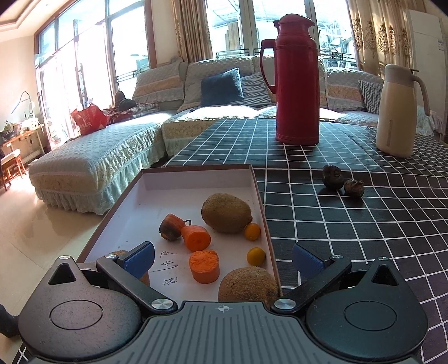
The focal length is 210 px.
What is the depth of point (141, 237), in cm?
27.6
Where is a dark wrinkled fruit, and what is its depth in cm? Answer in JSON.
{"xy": [332, 175], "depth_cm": 35.5}
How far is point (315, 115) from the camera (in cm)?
51.5
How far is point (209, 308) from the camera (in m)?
0.061
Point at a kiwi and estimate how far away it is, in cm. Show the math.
Position in the image: (227, 214)
Edges: (207, 198), (244, 227)
Span in the image = sqrt((244 - 207)^2 + (227 - 198)^2) = 47 px
Actual span ≈ 6.2 cm
Distance from the camera = focal length * actual span / span in the image = 210 * 6.2 / 47 = 27.7 cm
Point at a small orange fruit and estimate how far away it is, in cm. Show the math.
Position in the image: (252, 231)
Edges: (247, 238), (257, 224)
Span in the image = sqrt((257 - 247)^2 + (238 - 224)^2) = 17 px
Actual span ≈ 2.2 cm
Distance from the camera = focal length * actual span / span in the image = 210 * 2.2 / 17 = 27.2 cm
